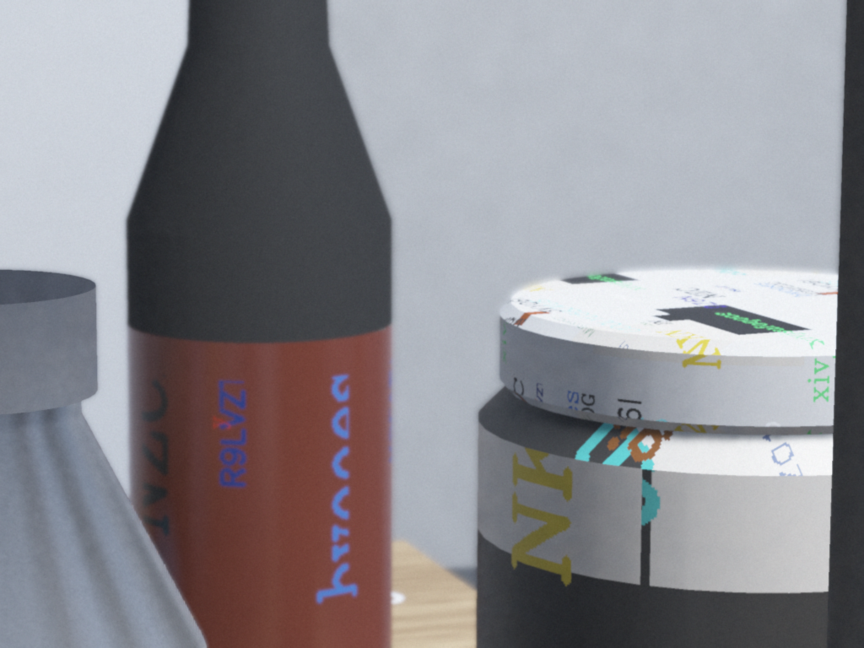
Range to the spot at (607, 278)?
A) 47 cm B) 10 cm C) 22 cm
A

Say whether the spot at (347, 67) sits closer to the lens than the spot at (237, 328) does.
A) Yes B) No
B

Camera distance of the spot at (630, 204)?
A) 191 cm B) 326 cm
B

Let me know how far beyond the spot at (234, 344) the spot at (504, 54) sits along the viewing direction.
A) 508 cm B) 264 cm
B

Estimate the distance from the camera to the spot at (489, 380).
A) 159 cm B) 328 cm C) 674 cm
B

